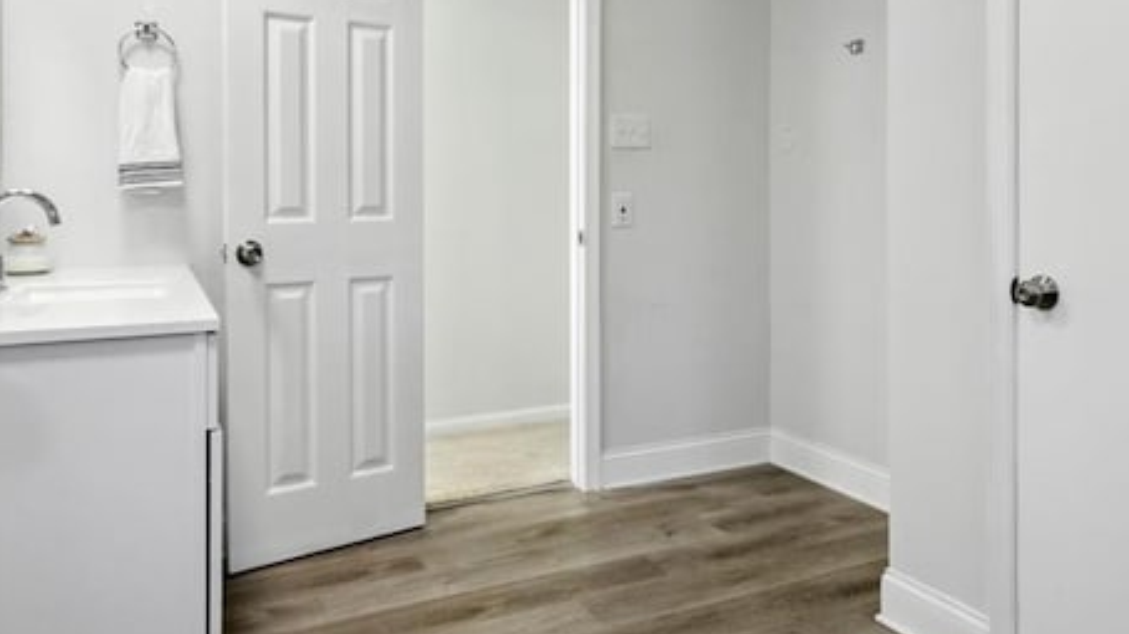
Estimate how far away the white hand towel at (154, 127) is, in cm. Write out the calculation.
Edges: (145, 65), (152, 188)
Physical size ≈ 34.6 cm
Size in pixels = √((152 - 145)² + (188 - 65)²) = 123 px
Focal length ≈ 910 px
Depth = focal length · physical size / size in pixels = 910 · 34.6 / 123 = 256.0 cm
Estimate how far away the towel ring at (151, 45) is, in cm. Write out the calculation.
Edges: (116, 49), (178, 49)
Physical size ≈ 17.6 cm
Size in pixels = 178 - 116 = 62 px
Depth = focal length · physical size / size in pixels = 910 · 17.6 / 62 = 258.3 cm
